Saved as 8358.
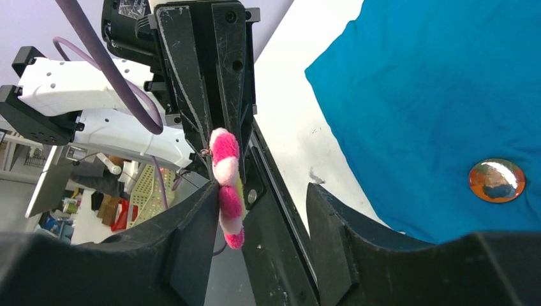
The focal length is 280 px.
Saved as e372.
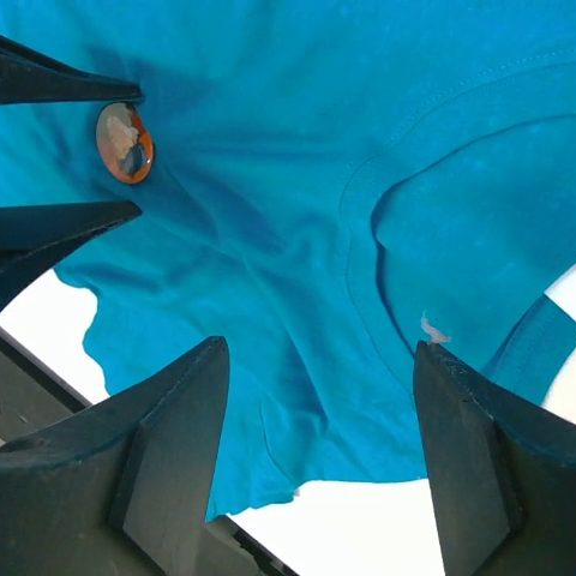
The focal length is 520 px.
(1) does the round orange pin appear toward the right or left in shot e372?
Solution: left
